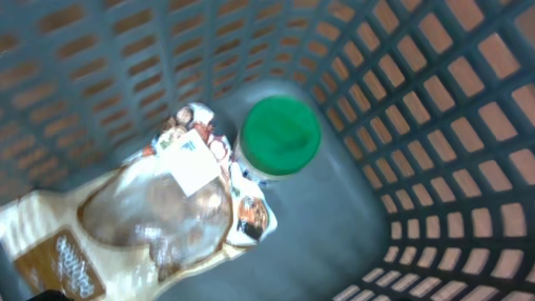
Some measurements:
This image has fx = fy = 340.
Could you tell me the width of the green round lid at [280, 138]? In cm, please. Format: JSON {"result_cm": 6.4}
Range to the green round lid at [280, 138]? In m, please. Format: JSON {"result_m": 0.283}
